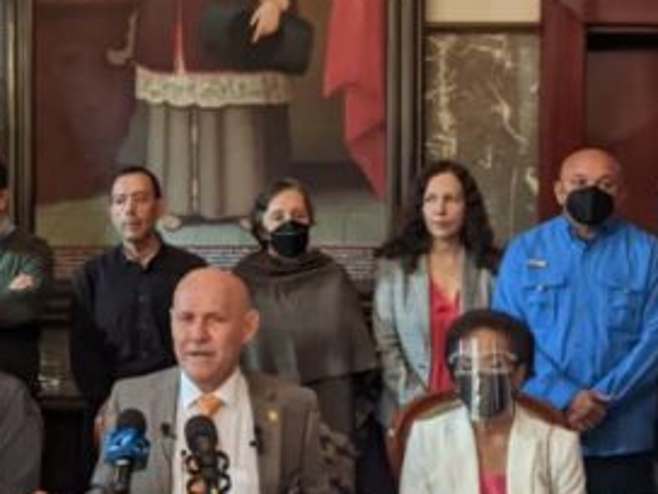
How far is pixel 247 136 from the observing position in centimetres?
533

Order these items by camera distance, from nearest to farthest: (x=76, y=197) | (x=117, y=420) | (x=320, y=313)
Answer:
(x=117, y=420)
(x=320, y=313)
(x=76, y=197)

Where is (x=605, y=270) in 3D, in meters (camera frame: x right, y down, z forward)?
(0.78, 0.07, 4.37)

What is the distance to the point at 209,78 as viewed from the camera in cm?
531

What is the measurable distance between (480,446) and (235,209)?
2.14 metres

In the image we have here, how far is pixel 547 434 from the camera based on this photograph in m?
3.35

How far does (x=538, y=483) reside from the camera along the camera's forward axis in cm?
332

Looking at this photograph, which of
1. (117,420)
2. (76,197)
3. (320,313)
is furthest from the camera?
(76,197)

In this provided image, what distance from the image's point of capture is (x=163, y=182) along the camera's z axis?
5.30 metres

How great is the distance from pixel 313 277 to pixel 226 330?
1076 mm

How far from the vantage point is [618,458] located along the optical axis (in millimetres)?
4349

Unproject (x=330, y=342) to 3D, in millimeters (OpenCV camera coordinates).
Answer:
(2, 272, 4311)

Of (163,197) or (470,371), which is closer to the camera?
(470,371)

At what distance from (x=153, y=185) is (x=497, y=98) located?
1.45 meters

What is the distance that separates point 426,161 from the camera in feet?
17.5

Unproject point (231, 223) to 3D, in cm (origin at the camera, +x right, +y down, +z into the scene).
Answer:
(-35, -8, 531)

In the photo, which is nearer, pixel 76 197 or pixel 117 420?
pixel 117 420

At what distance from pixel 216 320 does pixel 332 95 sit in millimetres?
2156

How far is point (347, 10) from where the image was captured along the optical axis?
17.5 ft

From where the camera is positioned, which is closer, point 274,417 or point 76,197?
point 274,417

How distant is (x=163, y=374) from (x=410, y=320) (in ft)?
3.73

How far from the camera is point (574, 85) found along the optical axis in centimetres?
536

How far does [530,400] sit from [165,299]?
1.32 metres
